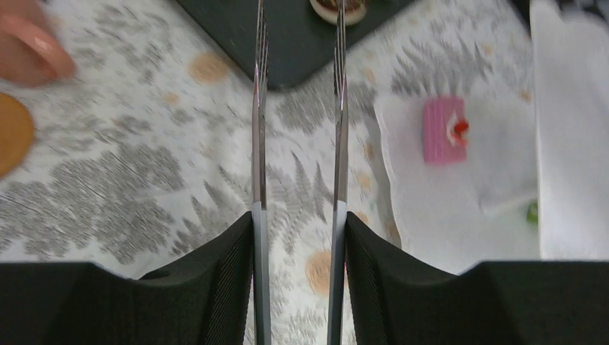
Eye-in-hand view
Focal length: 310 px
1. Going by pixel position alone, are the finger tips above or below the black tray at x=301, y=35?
Below
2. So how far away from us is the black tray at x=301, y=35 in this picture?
35.7 cm
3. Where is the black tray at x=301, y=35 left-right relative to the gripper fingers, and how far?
Left by 0.4 cm
